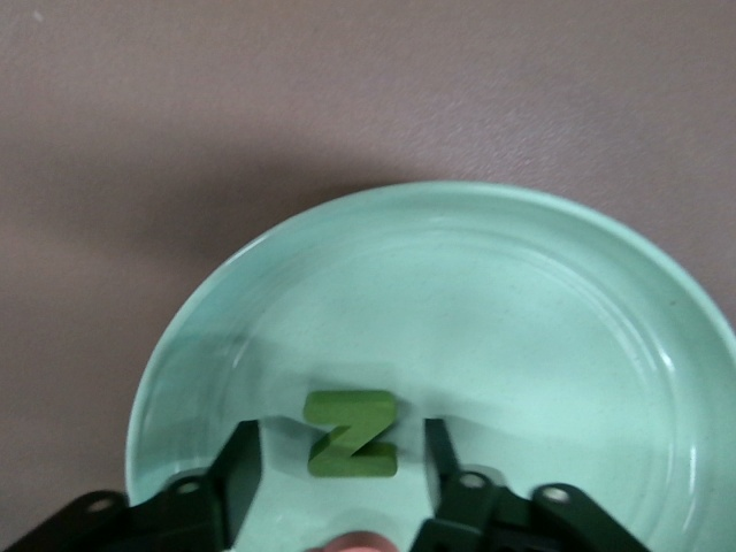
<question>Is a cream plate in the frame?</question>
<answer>no</answer>
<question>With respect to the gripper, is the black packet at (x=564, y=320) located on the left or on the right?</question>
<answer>I can't find the black packet in this picture.</answer>
<question>how much left or right till im lined up with the green plate at (x=530, y=288)</question>
<answer>6.3 centimetres right</answer>
